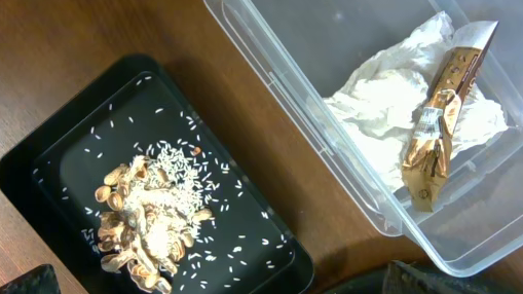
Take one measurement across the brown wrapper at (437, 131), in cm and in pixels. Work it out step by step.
Physical size ≈ 16.5 cm
Edges: (413, 206), (472, 27)
Size in pixels = √((472 - 413)² + (206 - 27)²) = 188 px
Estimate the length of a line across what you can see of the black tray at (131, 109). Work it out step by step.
Physical size ≈ 19.0 cm
Edges: (78, 279), (231, 159)
Size in pixels = √((231 - 78)² + (279 - 159)²) = 194 px
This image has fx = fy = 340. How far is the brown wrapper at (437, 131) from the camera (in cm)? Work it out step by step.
Distance from the camera = focal length · physical size / size in pixels = 340 · 16.5 / 188 = 29.8 cm
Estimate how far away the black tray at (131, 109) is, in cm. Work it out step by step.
Distance from the camera = focal length · physical size / size in pixels = 340 · 19.0 / 194 = 33.3 cm
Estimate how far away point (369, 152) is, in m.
0.32
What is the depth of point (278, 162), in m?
0.34
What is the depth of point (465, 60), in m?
0.28
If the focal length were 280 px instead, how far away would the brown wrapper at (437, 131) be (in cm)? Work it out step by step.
Distance from the camera = focal length · physical size / size in pixels = 280 · 16.5 / 188 = 24.6 cm
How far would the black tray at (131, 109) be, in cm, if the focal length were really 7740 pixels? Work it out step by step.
Distance from the camera = focal length · physical size / size in pixels = 7740 · 19.0 / 194 = 758.0 cm
